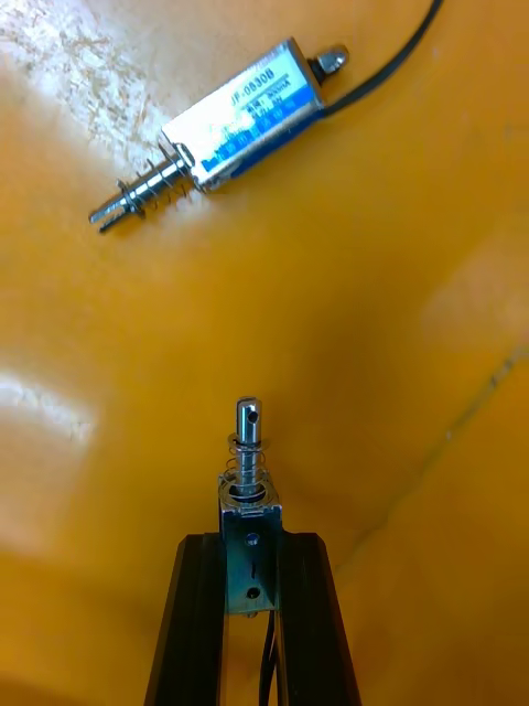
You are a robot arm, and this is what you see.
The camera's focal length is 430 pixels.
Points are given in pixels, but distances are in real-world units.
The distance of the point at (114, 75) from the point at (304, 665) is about 0.118 metres.
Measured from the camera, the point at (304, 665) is 0.067 metres away.
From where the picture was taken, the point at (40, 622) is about 0.141 metres away.
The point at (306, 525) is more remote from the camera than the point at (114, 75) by 0.039 metres.
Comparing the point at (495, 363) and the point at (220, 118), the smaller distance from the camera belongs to the point at (220, 118).
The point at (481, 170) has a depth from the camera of 0.102 metres.
